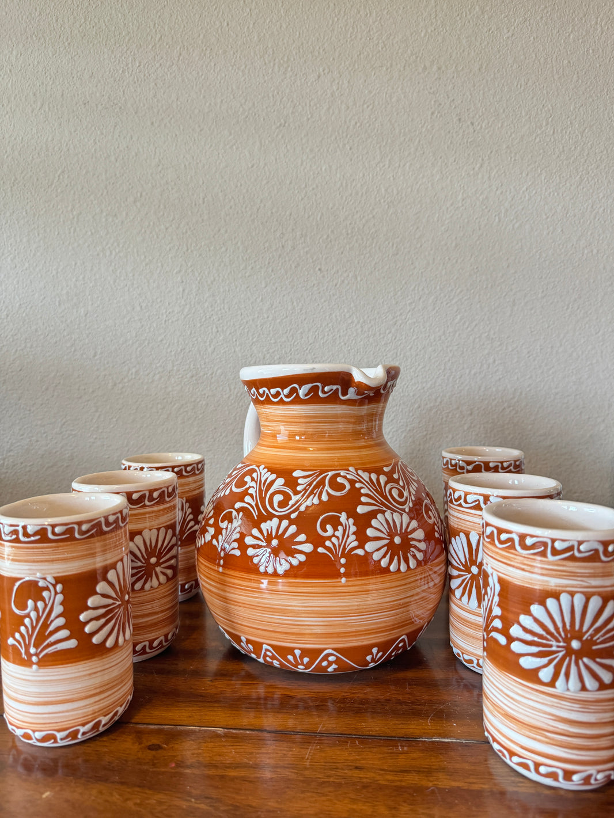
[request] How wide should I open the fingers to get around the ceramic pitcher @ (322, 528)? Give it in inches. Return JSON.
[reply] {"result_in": 7.1}
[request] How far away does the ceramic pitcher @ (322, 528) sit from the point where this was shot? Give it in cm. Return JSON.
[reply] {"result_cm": 49.3}
